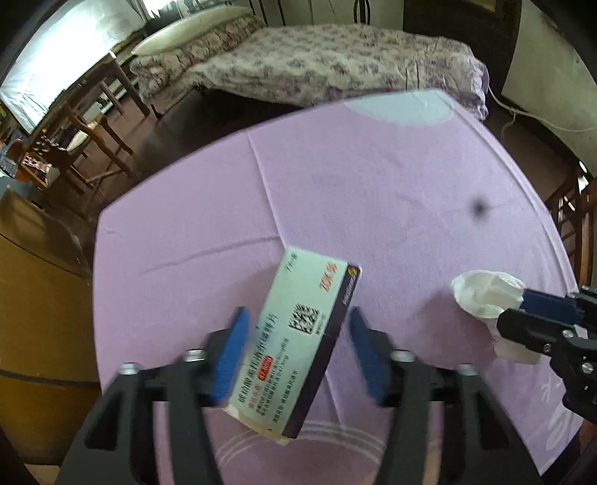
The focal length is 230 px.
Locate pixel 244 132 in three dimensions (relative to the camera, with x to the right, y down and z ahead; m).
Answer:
(-0.055, -0.123, 0.205)

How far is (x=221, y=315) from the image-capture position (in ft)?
0.460

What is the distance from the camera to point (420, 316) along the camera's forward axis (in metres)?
0.120

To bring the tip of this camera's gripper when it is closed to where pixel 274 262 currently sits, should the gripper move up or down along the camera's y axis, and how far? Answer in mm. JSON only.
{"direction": "up", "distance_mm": 29}

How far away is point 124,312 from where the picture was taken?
0.506 ft

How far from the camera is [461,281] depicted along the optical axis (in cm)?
11.8

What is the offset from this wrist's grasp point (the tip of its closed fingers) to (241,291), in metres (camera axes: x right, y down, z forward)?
(-0.037, -0.010, 0.014)

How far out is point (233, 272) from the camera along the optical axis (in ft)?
0.492

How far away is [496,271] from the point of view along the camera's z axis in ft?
0.389

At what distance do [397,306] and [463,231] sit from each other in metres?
0.077

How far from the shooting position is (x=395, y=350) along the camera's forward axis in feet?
0.255

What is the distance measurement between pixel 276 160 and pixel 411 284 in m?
0.142

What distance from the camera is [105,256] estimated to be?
0.183 metres

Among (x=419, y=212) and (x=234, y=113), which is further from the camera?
(x=234, y=113)

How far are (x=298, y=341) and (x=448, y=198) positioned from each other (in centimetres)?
14.8

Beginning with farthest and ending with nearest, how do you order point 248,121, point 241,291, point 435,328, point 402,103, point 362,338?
point 248,121 → point 402,103 → point 241,291 → point 435,328 → point 362,338

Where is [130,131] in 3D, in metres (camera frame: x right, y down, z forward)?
(-1.362, -0.986, 1.274)

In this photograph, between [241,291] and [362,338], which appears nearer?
[362,338]

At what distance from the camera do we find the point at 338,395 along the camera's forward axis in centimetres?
11.2

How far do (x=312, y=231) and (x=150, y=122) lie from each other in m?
1.822

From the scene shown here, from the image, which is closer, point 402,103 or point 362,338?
point 362,338

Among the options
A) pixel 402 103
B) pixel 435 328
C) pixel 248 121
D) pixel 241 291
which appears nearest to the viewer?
pixel 435 328

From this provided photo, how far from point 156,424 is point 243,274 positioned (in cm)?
14.4

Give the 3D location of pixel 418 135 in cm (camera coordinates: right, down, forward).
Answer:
(11.1, -11.1, 17.3)

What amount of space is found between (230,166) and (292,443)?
0.713 ft

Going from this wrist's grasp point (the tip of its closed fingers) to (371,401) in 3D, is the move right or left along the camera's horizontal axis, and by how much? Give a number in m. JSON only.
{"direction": "right", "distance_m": 0.041}

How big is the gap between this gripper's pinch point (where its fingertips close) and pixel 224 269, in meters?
0.060
